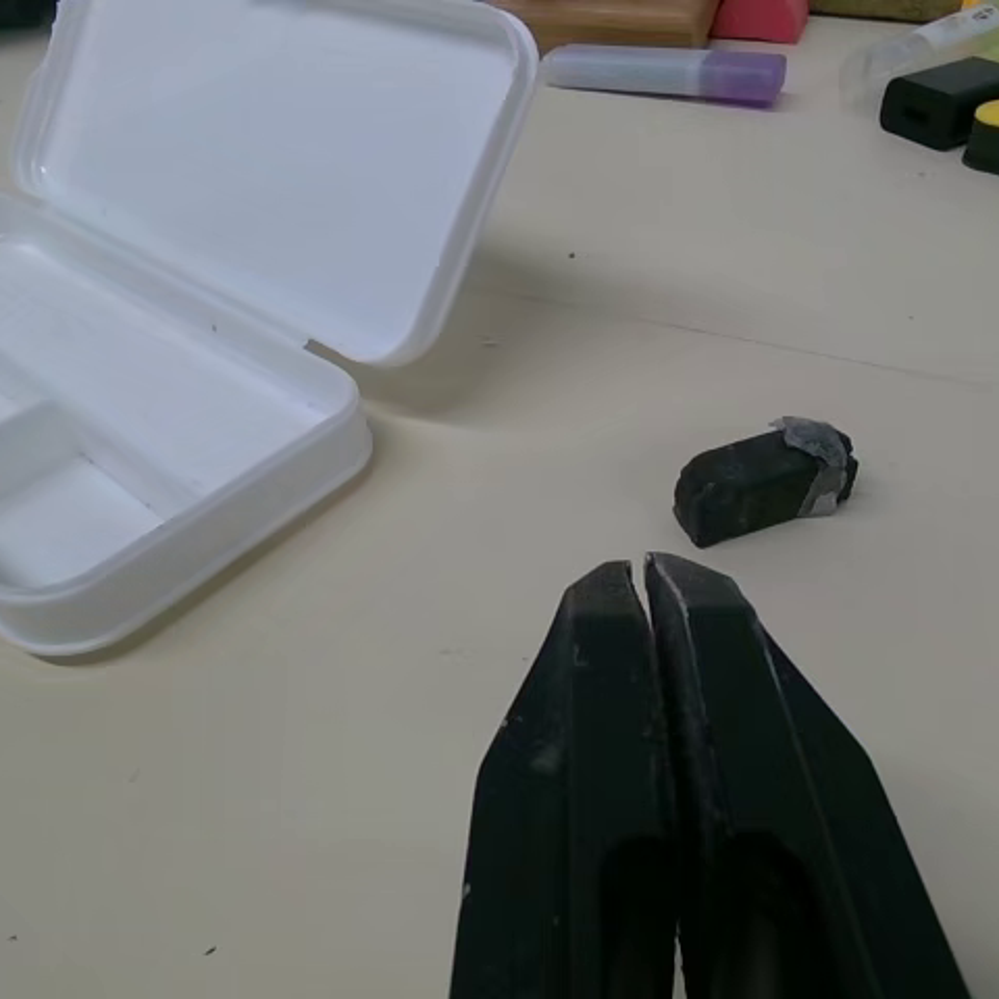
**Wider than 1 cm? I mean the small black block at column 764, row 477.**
Yes.

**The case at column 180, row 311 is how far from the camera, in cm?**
24.2 cm.

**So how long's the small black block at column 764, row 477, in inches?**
1.7 in.

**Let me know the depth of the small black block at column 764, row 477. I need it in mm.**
184 mm.

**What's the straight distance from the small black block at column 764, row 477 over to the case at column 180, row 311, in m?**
0.177 m.

